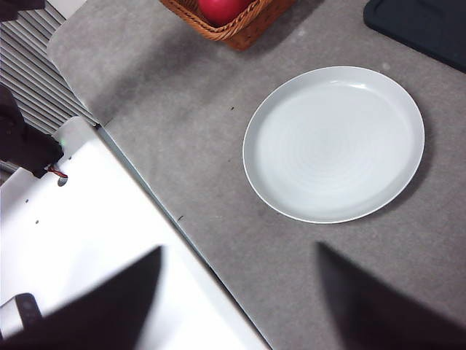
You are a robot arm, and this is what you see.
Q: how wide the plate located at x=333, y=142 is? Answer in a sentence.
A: In reality, the plate located at x=333, y=142 is 7.3 in wide.
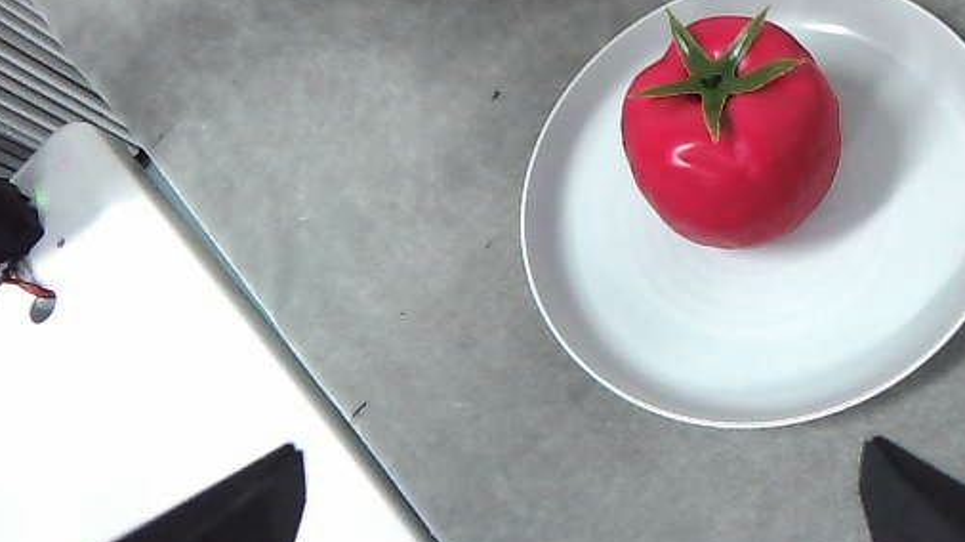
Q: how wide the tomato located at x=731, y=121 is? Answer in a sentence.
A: In reality, the tomato located at x=731, y=121 is 2.9 in wide.
